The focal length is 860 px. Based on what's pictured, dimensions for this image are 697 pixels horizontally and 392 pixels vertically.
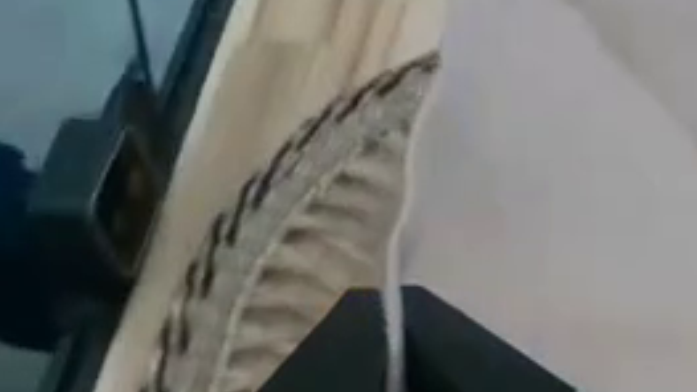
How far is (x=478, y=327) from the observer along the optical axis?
0.300ft

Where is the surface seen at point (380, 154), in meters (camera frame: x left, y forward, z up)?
(-0.012, 0.345, 0.017)

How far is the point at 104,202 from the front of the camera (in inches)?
11.45

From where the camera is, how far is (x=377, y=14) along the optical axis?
0.399 m

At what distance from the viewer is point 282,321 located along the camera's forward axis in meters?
0.304

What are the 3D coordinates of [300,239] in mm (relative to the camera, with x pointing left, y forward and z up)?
(19, 323, -16)

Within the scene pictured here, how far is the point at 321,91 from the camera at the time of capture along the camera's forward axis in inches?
14.70

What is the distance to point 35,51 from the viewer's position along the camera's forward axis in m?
1.483

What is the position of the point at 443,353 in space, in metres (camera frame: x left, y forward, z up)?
(-0.009, 0.084, -0.015)

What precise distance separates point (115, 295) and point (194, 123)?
8.9 centimetres

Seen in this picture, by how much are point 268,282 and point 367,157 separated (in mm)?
67

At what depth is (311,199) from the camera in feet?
1.095

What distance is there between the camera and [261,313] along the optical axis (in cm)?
30.6

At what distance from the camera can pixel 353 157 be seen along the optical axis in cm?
34.5
